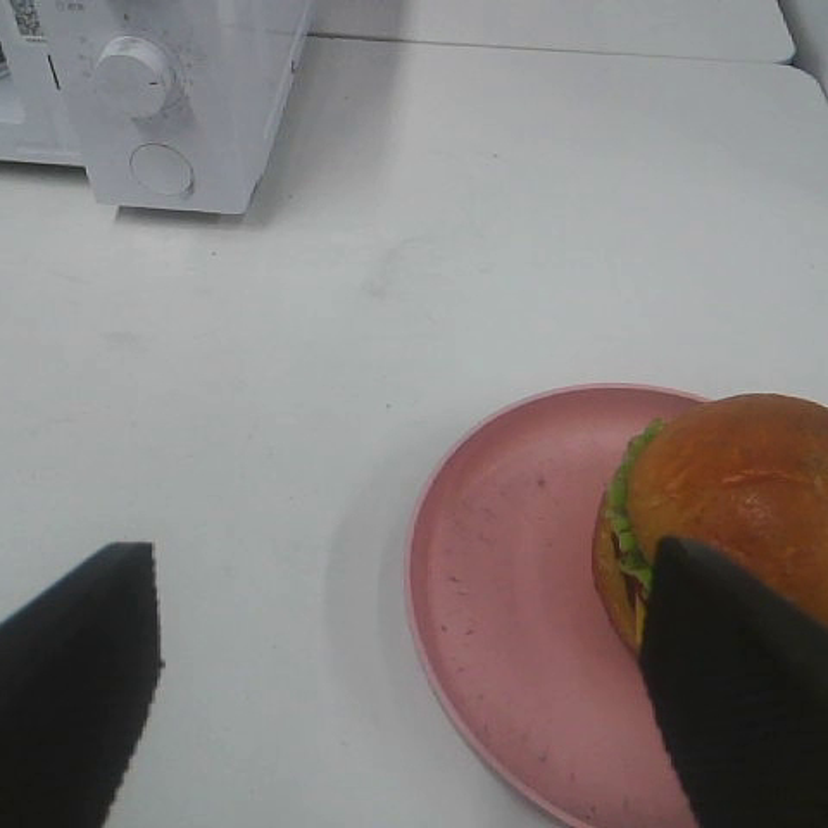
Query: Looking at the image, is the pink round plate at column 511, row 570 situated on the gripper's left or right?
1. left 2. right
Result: 2. right
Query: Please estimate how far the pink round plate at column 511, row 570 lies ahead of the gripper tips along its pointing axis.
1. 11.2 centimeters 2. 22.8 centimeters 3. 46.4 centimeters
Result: 2. 22.8 centimeters
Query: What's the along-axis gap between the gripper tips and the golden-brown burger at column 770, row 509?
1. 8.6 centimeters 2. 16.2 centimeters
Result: 2. 16.2 centimeters
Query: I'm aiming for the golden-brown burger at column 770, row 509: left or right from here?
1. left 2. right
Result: 2. right
